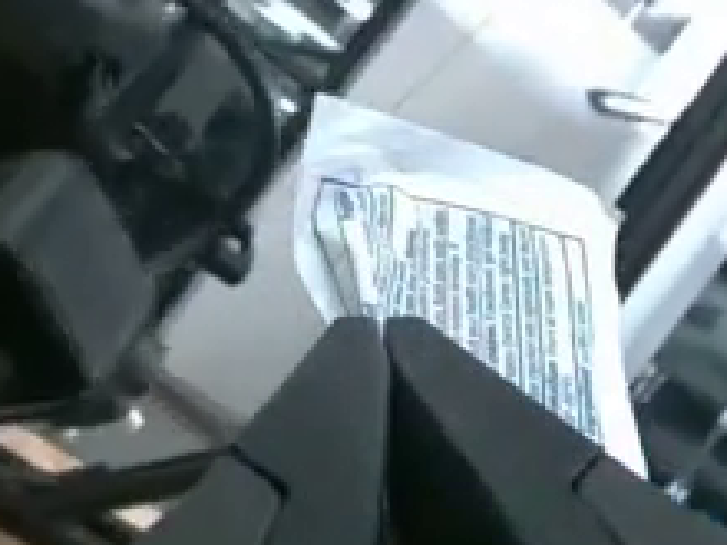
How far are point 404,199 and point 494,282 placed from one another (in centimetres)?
1.5

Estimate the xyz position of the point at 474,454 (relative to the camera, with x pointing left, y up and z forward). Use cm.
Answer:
(-0.8, -1.3, 7.7)

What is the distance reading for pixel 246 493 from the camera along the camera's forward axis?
7.0 centimetres

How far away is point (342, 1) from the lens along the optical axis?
15.660ft

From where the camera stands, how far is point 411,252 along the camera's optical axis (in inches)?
5.12

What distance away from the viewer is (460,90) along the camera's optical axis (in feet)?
15.807

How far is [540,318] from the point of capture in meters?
0.130

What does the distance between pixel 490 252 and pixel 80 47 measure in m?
0.167

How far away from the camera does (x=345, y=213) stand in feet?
0.429

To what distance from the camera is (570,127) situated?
492.2 centimetres

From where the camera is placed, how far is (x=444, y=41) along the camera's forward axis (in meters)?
4.784

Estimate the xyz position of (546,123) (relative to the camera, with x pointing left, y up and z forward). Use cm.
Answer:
(-82.3, 68.4, 490.1)

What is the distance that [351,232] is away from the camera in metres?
0.129

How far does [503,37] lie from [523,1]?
0.621ft

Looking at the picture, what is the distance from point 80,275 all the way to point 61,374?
21mm

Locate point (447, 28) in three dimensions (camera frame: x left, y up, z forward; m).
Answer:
(-0.371, 1.105, 4.781)
